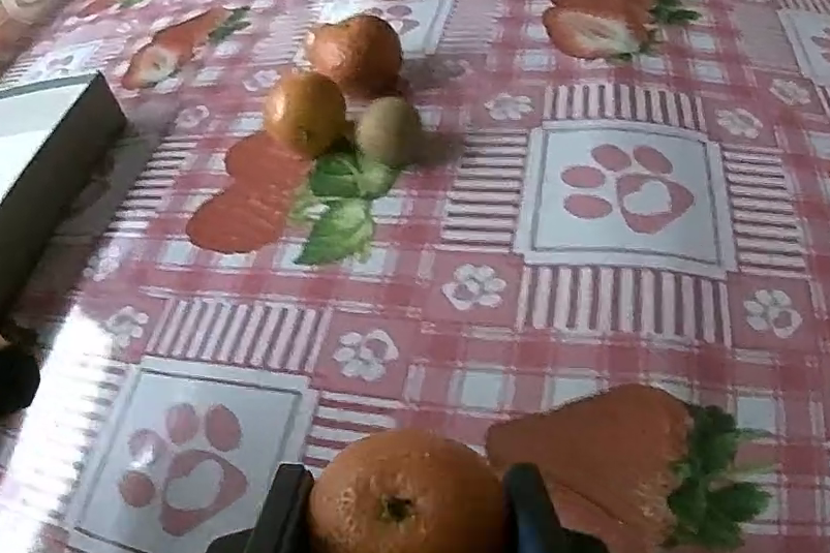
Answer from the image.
Sorting items by how far they are from the camera, closest first, does the kiwi at x=388, y=128 come after the small orange fruit at x=405, y=515?
Yes
If a second camera were placed far out along the first camera's view direction, facing back at it, which object would it see as more distant, the small orange fruit at x=405, y=515 or the kiwi at x=388, y=128?
The small orange fruit
Sorting by position in the frame with the lowest in the image listed first, which of the kiwi at x=388, y=128 or the small orange fruit at x=405, y=515 comes first?
The small orange fruit
